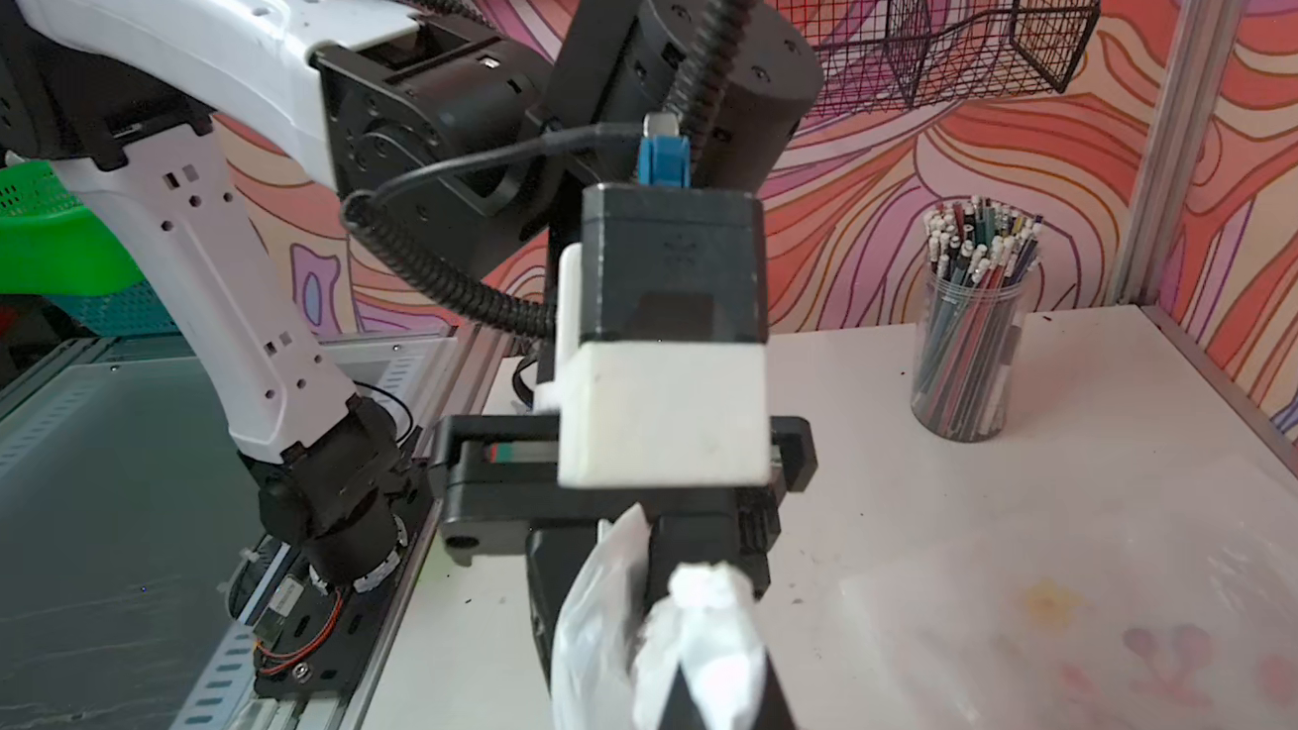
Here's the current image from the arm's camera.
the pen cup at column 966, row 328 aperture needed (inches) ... 3.0
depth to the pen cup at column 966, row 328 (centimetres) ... 53.9
